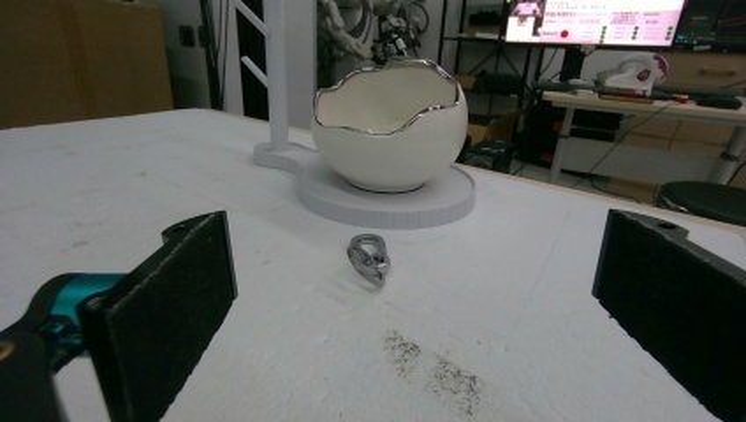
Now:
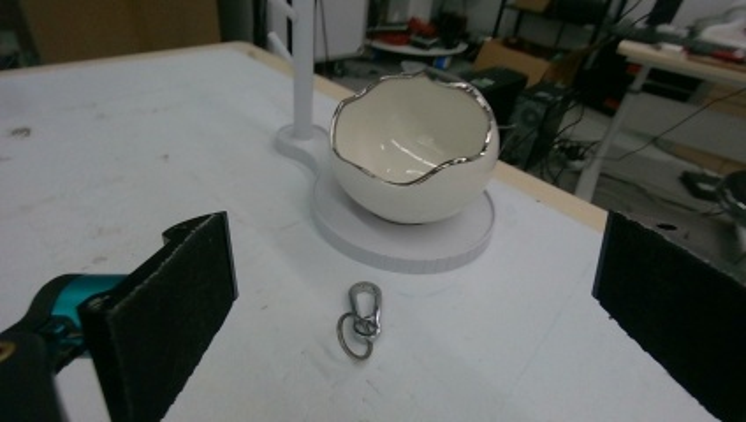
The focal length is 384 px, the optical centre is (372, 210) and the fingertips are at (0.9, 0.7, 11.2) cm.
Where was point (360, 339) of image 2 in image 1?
[371, 271]
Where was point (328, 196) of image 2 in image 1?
[315, 181]
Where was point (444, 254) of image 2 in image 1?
[436, 206]
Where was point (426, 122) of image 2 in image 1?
[397, 99]
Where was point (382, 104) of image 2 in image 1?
[357, 92]
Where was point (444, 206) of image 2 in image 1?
[428, 157]
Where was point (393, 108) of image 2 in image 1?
[366, 98]
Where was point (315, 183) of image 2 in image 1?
[300, 177]
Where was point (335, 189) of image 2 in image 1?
[320, 176]
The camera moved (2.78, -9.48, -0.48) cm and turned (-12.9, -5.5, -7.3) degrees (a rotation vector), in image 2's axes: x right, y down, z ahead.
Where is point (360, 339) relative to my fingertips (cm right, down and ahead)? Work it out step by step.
In image 1: (371, 271)
Lens distortion: small
Without the rotation = (371, 271) rotated by (12.9, 5.5, 7.3) degrees = (406, 186)
Parallax in y = 186 - 339 = -153 px
Pixels from centre = 186 - 210 = -24 px
Depth = (focal length * move down - pixels from centre * move ahead) / parallax = (384 * (-9.48) - (-24) * (-0.48)) / (-153) = (-3640.32 - 11.52) / (-153) = -3651.84 / (-153) = 23.9 cm
Right of the camera = (x - centre x) * depth / focal length = (360 - 372) * 23.9 / 384 = -0.7 cm
Down from the camera = (y - centre y) * depth / focal length = (339 - 210) * 23.9 / 384 = 8.0 cm
From the fingertips = (right, down, depth) - fingertips = (-0.7, 8.0, 23.9) - (0.9, 0.7, 11.2) = (-1.6, 7.3, 12.7) cm
Between the fingers? no
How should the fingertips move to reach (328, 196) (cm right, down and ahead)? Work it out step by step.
In image 1: (315, 181)
Lens distortion: small
Without the rotation = (315, 181) rotated by (12.9, 5.5, 7.3) degrees = (361, 87)
Parallax in y = 87 - 196 = -109 px
Pixels from centre = 87 - 210 = -123 px
Depth = (focal length * move down - pixels from centre * move ahead) / parallax = (384 * (-9.48) - (-123) * (-0.48)) / (-109) = (-3640.32 - 59.04) / (-109) = -3699.36 / (-109) = 33.9 cm
Right of the camera = (x - centre x) * depth / focal length = (328 - 372) * 33.9 / 384 = -3.9 cm
Down from the camera = (y - centre y) * depth / focal length = (196 - 210) * 33.9 / 384 = -1.2 cm
From the fingertips = (right, down, depth) - fingertips = (-3.9, -1.2, 33.9) - (0.9, 0.7, 11.2) = (-4.8, -1.9, 22.7) cm
Between the fingers? no
